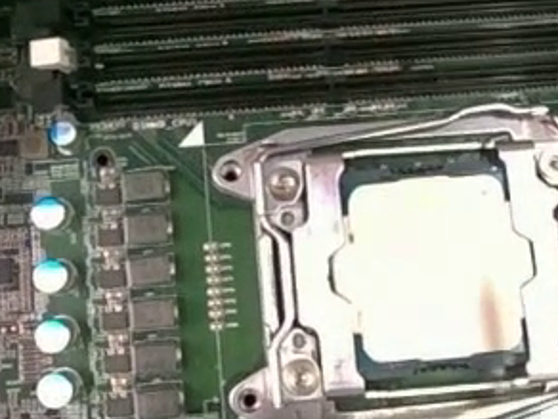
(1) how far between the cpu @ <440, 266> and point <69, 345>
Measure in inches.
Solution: 3.6
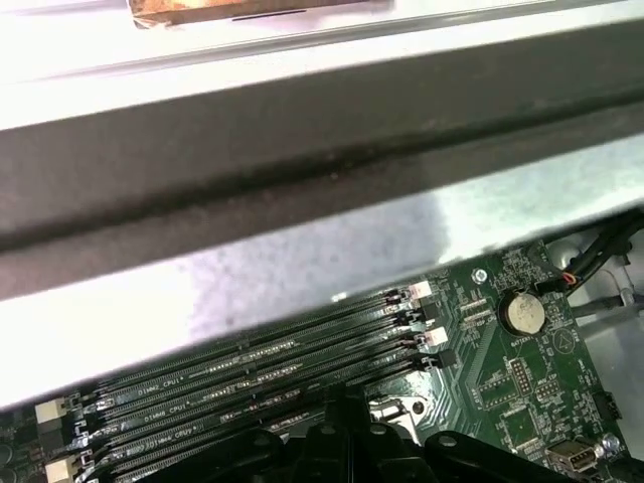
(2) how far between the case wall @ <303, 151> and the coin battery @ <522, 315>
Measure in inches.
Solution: 7.6
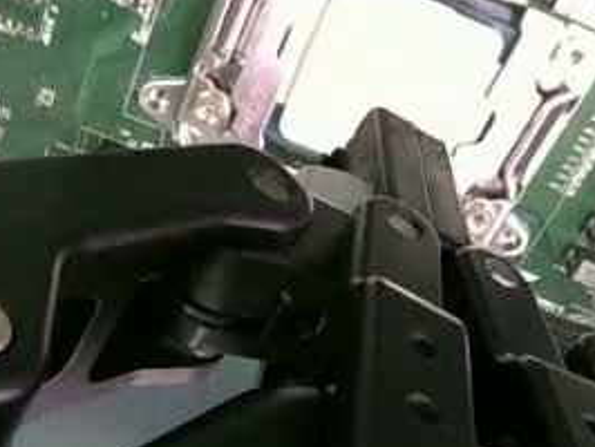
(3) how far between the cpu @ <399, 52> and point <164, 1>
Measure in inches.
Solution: 2.2
